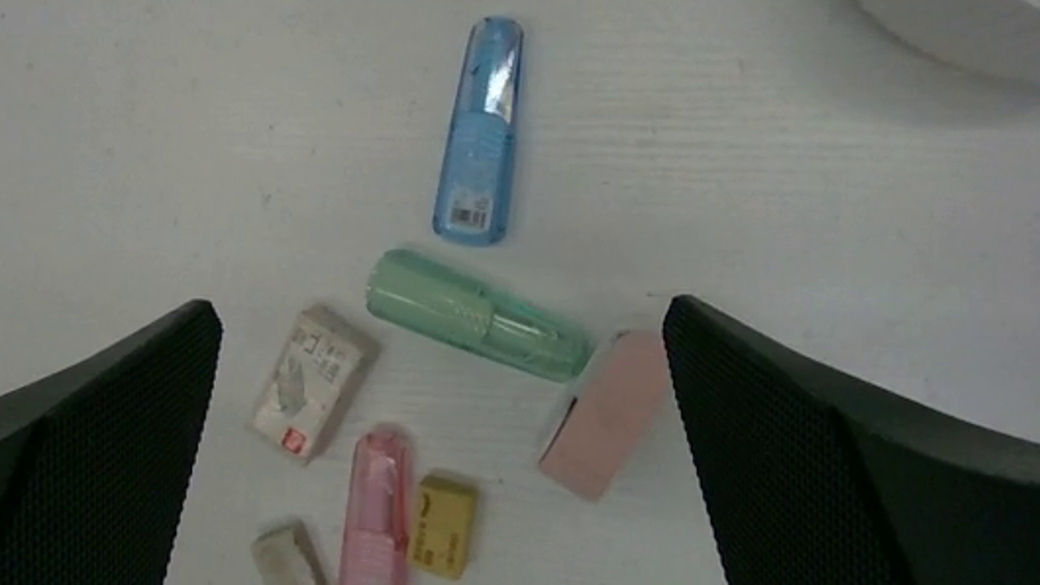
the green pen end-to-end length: 0.09 meters
